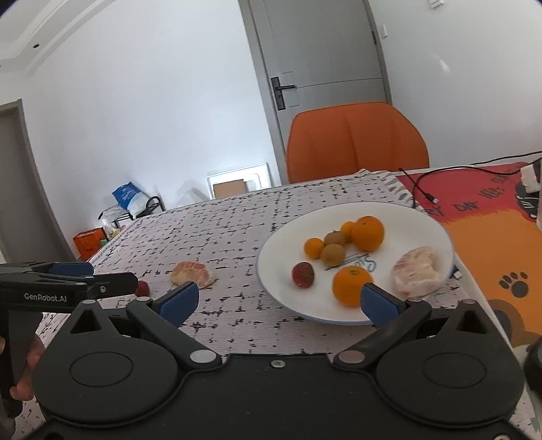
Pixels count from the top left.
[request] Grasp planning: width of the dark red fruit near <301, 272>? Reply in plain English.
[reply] Looks like 2.3 cm.
